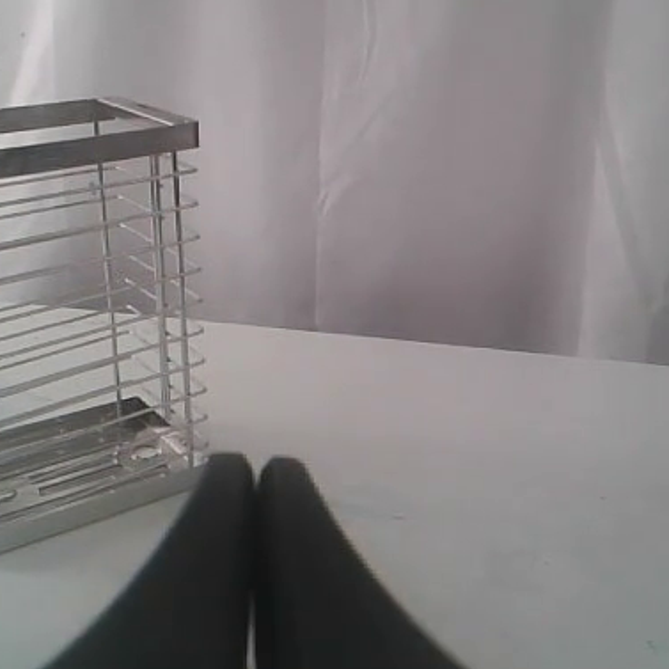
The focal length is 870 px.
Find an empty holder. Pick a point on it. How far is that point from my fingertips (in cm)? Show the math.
Where the fingertips would meet: at (251, 517), depth ≈ 12.0 cm
Empty holder: at (29, 329), depth ≈ 72.0 cm
Forward = object depth - fingertip depth = 72.0 - 12.0 = 60.0 cm
Right of the fingertips ≈ -18.5 cm
Down from the fingertips ≈ 0.4 cm
Total distance = √(forward² + right² + down²) = √(60.0² + (-18.5)² + 0.4²) = 62.8 cm
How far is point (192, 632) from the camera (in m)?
0.074
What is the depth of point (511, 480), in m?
0.516
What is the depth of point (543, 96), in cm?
66.0
